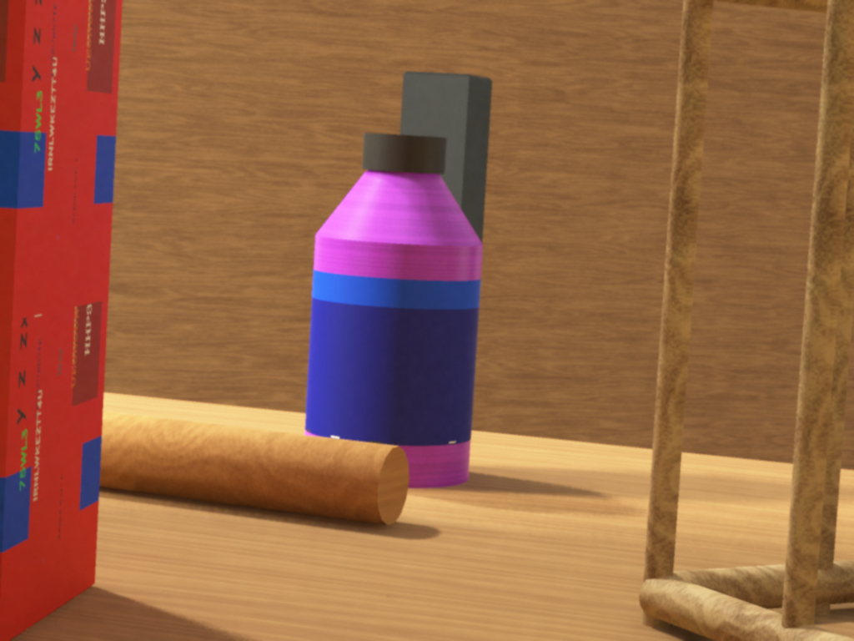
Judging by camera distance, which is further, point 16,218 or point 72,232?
point 72,232

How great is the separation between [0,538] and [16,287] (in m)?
0.057

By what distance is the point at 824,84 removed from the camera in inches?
18.92

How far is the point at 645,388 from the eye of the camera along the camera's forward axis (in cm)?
450.9

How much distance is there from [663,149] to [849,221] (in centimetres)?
394.6

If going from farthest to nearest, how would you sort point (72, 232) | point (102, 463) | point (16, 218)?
point (102, 463) > point (72, 232) > point (16, 218)

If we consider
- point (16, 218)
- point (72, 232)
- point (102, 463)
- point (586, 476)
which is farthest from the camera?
point (586, 476)

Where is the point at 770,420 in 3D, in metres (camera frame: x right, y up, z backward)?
(0.759, -0.221, -4.624)

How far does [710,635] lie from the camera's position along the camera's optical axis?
51.5 cm

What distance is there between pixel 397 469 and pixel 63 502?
0.163 meters

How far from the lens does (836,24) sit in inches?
18.81

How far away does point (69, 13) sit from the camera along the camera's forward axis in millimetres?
492

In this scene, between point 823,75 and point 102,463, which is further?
point 102,463

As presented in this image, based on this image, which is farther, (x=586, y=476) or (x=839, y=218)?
(x=586, y=476)

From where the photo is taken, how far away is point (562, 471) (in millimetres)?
792

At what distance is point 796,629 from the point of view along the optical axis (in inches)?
19.21

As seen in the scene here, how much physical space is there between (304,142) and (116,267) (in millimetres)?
455

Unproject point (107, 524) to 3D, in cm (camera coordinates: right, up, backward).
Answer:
(-9.7, -6.2, -63.2)

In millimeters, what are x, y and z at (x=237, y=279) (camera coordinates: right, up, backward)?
(-378, 82, -4168)

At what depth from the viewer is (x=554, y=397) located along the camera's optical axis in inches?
174.63

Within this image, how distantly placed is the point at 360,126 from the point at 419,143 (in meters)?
3.507

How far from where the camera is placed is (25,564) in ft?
1.601
